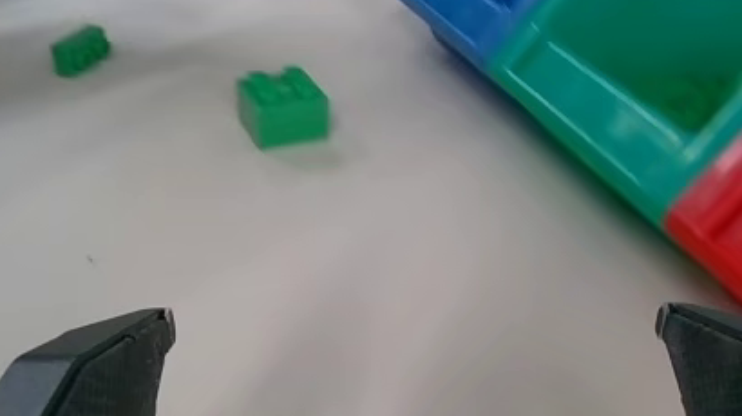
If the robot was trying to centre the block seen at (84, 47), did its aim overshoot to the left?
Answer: No.
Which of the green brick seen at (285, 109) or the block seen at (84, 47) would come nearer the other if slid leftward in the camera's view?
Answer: The green brick.
